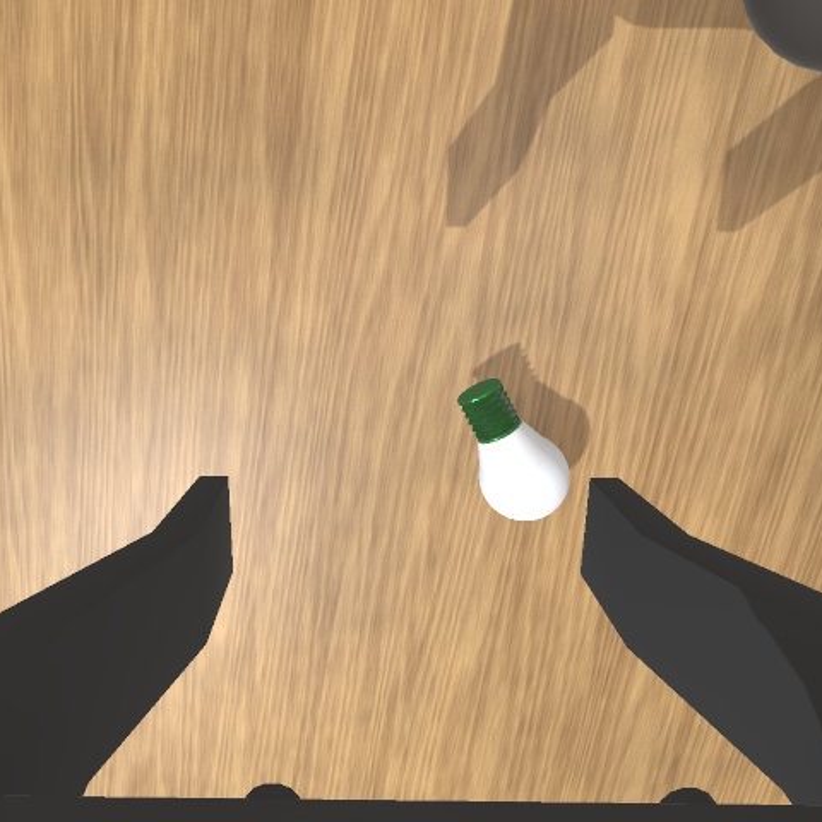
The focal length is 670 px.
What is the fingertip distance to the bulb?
10.0 cm
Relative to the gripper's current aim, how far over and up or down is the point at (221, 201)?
left 5.8 cm, up 6.8 cm
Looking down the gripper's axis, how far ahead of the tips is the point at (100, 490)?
12.0 cm
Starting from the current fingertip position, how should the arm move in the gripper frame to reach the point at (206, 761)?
left 7.7 cm, down 17.0 cm, forward 11.9 cm
